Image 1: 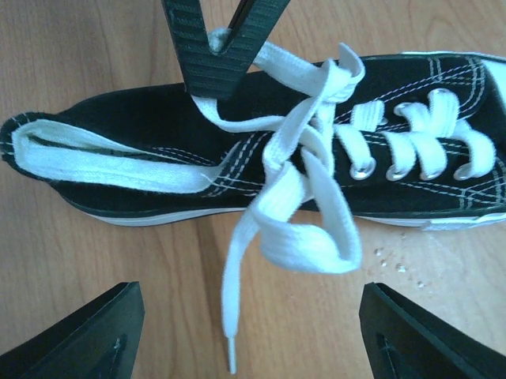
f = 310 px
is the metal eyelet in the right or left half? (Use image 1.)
right
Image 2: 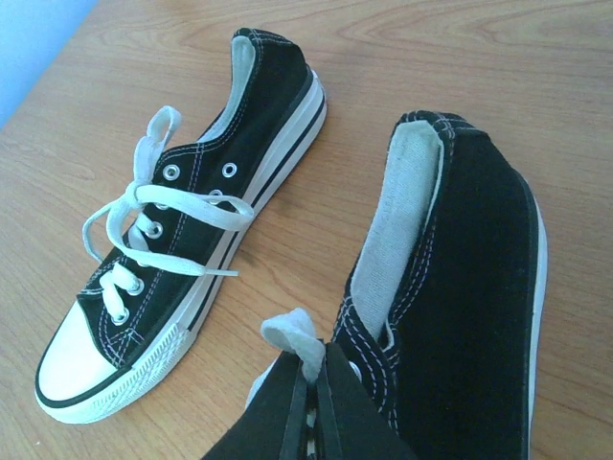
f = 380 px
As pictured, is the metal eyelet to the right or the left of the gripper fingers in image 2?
left
